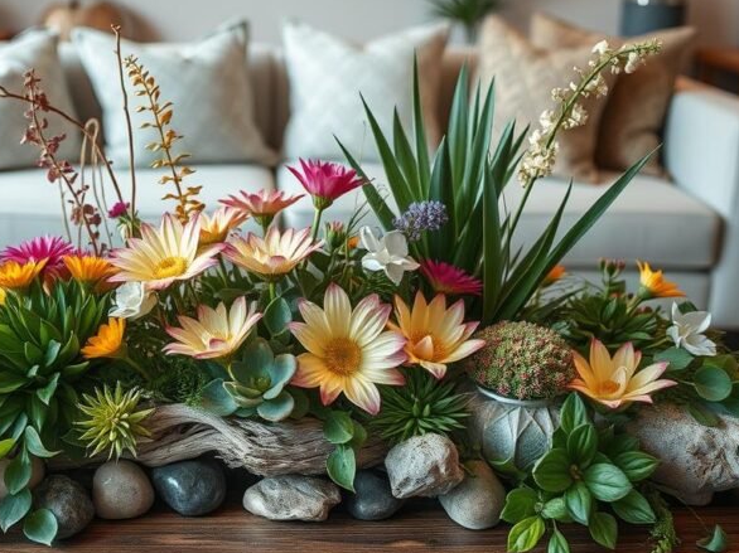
Looking at the picture, what's the actual width of the moss clump seen at (522, 362) in metres? -> 0.12 m
Work out which of the textured pillow seen at (188, 92) and the river rock seen at (708, 451) is closer to the camera. -> The river rock
The moss clump seen at (522, 362) is how far from the camera in metres? -> 1.86 m
